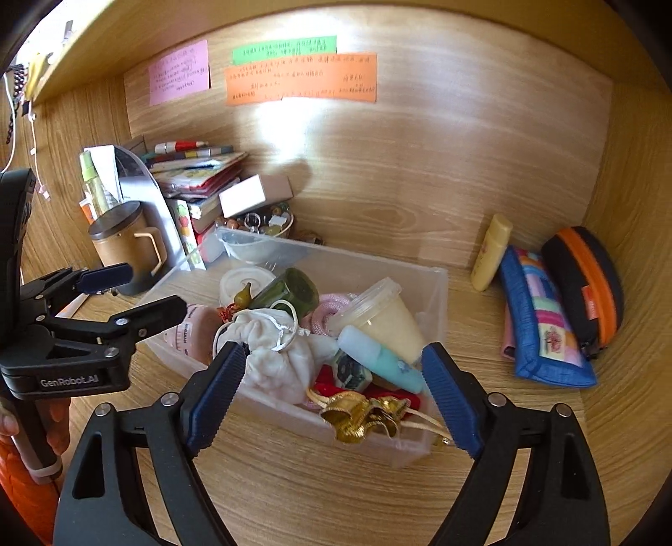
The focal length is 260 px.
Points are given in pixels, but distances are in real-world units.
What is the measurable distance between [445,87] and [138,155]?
50.5 cm

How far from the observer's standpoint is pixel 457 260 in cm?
34.4

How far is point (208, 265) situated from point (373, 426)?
1.072 ft

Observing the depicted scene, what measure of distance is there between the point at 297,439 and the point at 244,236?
8.50 inches

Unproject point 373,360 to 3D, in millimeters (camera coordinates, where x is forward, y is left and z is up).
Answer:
(165, -27, -54)

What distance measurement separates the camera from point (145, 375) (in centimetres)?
21.0

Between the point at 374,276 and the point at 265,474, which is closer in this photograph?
the point at 265,474

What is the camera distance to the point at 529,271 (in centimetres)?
23.5

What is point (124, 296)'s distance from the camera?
0.296 meters

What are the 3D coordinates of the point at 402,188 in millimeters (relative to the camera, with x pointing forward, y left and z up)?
(308, -90, 116)

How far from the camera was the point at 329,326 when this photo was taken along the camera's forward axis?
7.85 inches

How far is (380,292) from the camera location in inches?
7.35

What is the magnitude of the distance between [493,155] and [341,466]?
356mm

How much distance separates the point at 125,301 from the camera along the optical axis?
0.948ft

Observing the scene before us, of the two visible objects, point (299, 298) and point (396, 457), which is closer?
point (396, 457)

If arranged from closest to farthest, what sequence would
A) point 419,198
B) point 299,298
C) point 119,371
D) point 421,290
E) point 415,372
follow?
point 119,371 < point 415,372 < point 299,298 < point 421,290 < point 419,198

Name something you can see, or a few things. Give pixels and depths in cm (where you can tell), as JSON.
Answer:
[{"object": "gold ribbon ornament", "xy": [365, 416], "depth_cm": 11.3}, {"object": "teal tube", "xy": [382, 360], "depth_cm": 16.6}, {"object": "cream cup", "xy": [378, 315], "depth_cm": 18.4}, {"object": "white drawstring pouch", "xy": [277, 357], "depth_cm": 14.0}, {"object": "yellow bottle", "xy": [491, 252], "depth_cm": 27.0}, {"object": "clear plastic bin", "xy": [378, 264]}]

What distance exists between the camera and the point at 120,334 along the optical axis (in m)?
0.095
